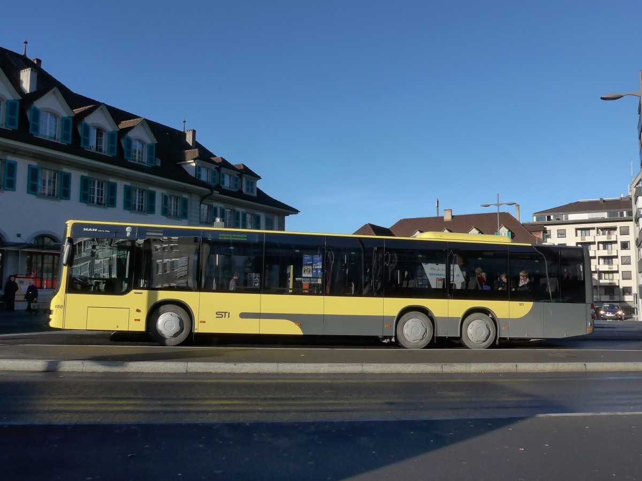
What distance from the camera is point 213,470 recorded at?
4.75 metres

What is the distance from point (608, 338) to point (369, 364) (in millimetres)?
12597

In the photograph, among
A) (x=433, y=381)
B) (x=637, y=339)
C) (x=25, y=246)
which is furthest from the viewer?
(x=25, y=246)

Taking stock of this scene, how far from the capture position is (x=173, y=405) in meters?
7.25

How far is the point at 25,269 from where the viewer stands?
88.4 ft

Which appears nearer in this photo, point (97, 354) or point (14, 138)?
point (97, 354)

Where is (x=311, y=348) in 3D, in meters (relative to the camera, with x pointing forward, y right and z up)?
(14.12, -0.25, -2.72)

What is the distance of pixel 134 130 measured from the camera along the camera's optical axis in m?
34.2

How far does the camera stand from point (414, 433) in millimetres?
6070

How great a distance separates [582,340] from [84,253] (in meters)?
15.6

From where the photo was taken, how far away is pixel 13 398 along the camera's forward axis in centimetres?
748

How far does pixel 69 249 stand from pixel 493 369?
32.3ft

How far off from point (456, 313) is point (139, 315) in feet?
26.1

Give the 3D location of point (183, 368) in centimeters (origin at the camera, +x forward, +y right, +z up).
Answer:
(1012, -249, -232)

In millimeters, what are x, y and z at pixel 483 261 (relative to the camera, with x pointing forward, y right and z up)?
(14953, 4358, -551)

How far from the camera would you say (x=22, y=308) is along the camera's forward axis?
26.1 metres

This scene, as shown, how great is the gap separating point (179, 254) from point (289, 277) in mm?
2779

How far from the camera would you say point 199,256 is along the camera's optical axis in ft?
45.6

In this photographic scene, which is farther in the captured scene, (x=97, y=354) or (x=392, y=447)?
(x=97, y=354)

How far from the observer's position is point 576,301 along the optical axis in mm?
15078

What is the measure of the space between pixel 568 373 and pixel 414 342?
395 centimetres

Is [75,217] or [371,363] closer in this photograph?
[371,363]

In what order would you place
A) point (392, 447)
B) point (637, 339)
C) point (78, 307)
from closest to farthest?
point (392, 447), point (78, 307), point (637, 339)
